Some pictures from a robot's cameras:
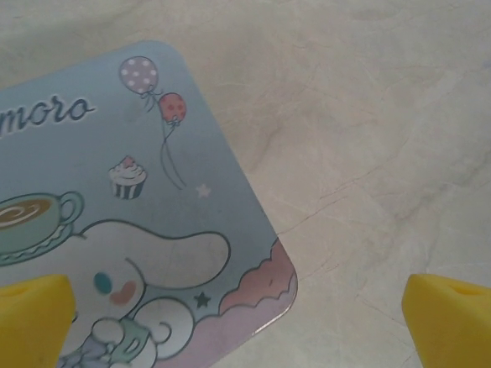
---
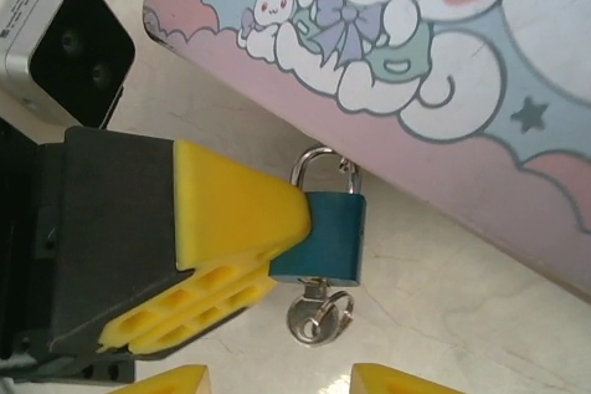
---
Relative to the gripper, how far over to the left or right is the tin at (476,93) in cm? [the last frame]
right 3.7 centimetres

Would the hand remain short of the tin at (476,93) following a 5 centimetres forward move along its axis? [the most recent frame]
no

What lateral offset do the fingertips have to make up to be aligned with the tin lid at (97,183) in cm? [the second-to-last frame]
left 5.3 centimetres

